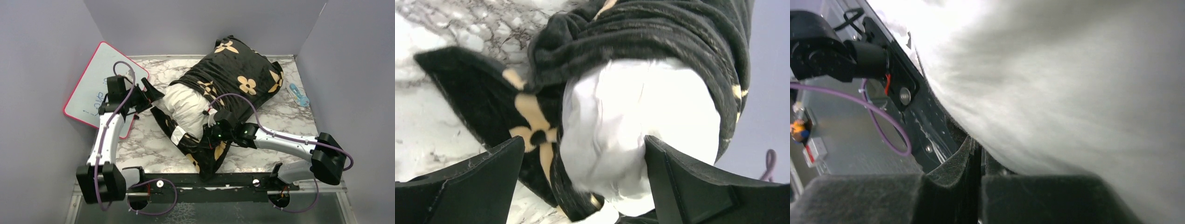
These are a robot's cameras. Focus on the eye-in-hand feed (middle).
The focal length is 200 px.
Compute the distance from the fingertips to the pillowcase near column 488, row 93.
0.174 m
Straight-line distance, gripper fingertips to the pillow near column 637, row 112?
0.044 m
